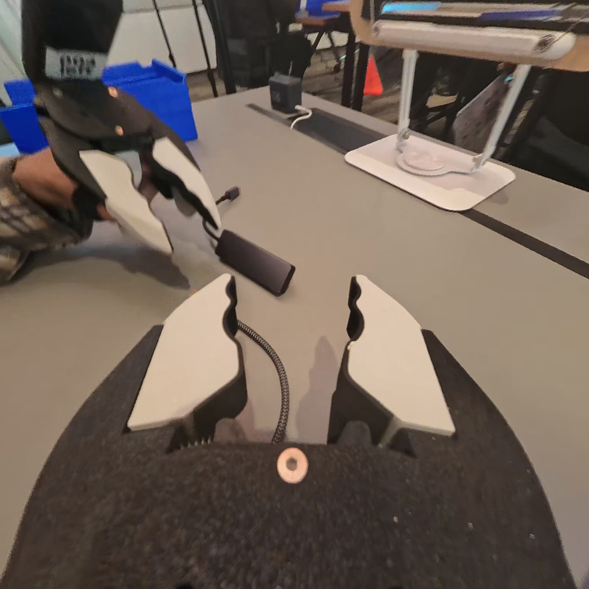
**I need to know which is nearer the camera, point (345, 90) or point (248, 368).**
Point (248, 368).

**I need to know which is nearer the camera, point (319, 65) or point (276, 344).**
Point (276, 344).

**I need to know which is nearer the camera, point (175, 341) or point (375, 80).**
Point (175, 341).

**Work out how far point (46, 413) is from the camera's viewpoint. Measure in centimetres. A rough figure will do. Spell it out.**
Nineteen centimetres.

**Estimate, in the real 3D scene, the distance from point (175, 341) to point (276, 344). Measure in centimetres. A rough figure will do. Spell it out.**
Fourteen centimetres.

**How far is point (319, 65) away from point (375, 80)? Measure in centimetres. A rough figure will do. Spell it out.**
One hundred sixty-four centimetres.

